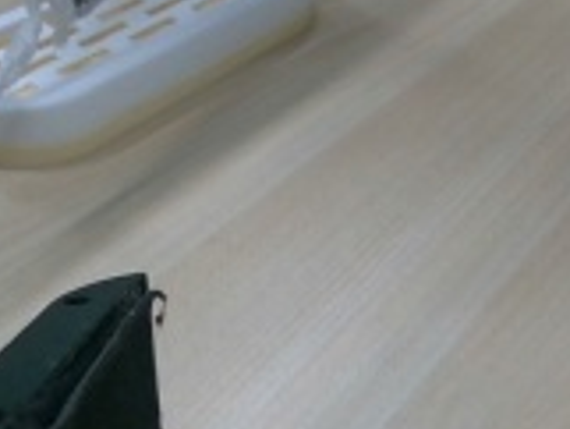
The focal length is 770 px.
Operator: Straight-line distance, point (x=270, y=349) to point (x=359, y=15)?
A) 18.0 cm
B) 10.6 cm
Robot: A)
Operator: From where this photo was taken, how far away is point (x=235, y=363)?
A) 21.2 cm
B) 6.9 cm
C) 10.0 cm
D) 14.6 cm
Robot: A)
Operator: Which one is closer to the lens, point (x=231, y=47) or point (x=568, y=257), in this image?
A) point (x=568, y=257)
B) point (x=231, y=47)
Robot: A)
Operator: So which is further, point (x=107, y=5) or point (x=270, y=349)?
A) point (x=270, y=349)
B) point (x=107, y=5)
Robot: B)
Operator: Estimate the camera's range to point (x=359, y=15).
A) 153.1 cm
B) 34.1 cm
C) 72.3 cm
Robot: B)
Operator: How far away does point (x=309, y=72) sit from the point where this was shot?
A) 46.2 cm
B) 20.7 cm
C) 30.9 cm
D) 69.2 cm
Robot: C)
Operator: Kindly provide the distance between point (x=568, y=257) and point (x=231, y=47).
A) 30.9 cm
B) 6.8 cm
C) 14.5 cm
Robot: C)
